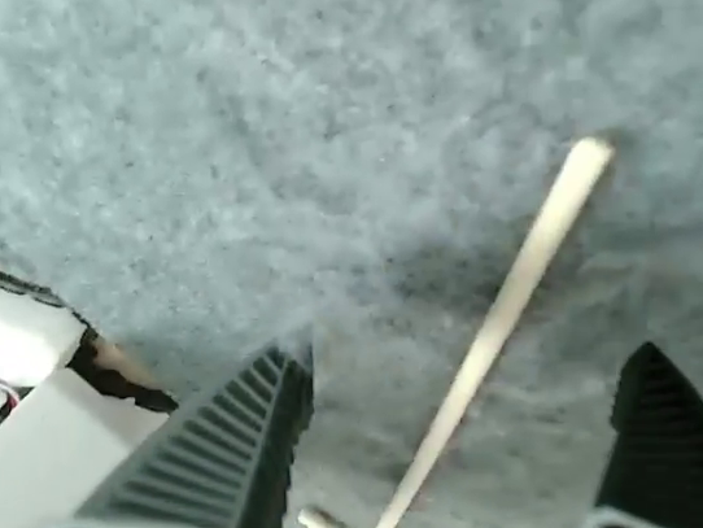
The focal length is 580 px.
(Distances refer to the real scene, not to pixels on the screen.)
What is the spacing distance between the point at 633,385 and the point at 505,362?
0.133ft

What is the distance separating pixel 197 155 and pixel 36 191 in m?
0.058

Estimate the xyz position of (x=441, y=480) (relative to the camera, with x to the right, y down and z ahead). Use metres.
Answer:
(0.028, 0.067, 0.183)

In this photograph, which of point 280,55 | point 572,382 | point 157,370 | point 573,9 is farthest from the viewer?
point 157,370

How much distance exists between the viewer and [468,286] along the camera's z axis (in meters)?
0.128

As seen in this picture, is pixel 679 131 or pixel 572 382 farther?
pixel 572 382

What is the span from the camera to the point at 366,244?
13.1 cm

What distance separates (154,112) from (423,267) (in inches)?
2.67

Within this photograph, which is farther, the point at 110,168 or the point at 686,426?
the point at 110,168

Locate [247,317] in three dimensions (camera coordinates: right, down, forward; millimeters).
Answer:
(-29, 15, 164)

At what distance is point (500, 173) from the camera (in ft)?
0.354

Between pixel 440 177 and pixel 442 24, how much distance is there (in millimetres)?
29

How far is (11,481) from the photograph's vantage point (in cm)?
17.1

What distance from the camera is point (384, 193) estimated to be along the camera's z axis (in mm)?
120

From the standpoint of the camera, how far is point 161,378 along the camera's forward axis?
0.202 m

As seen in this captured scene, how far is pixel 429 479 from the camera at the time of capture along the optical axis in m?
0.185

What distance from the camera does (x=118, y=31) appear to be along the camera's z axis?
11.7 cm
